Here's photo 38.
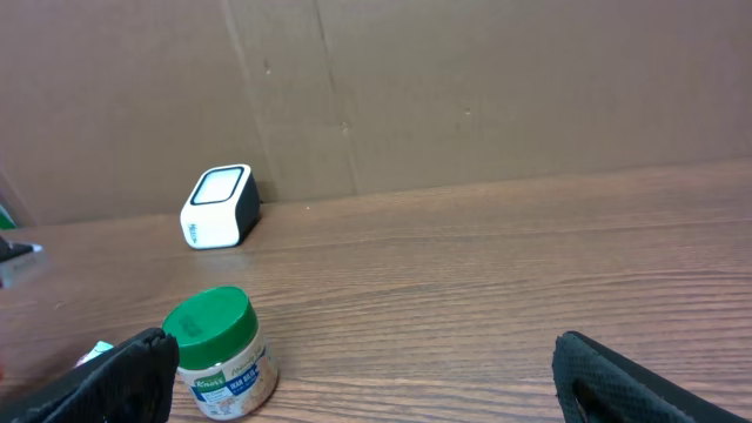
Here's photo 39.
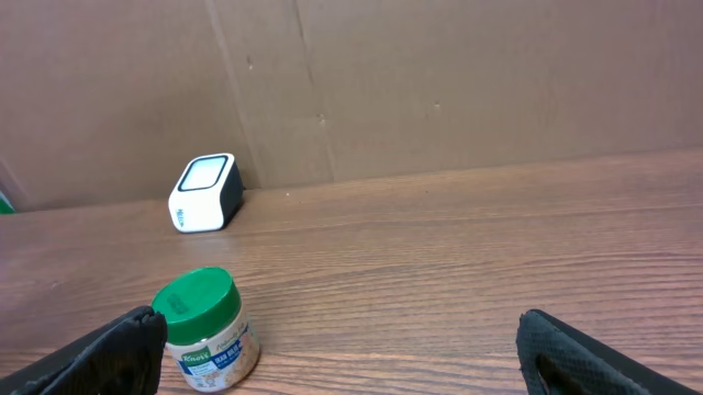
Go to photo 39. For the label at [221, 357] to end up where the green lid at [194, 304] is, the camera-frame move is 0.019 m left, 0.043 m up and 0.005 m back.
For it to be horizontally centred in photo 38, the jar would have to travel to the right.
